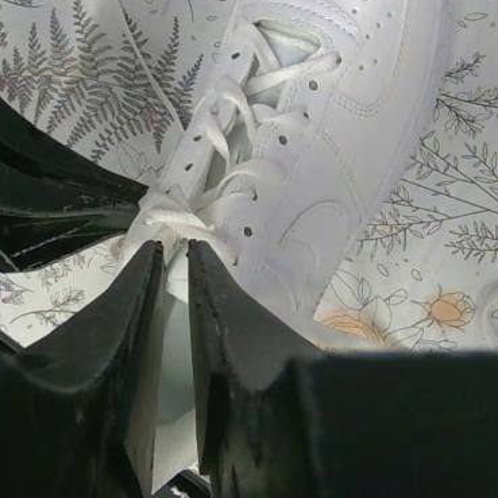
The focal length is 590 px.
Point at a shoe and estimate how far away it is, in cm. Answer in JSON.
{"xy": [293, 150], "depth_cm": 22.9}
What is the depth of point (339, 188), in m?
0.240
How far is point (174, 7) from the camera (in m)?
0.336
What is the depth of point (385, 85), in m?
0.241
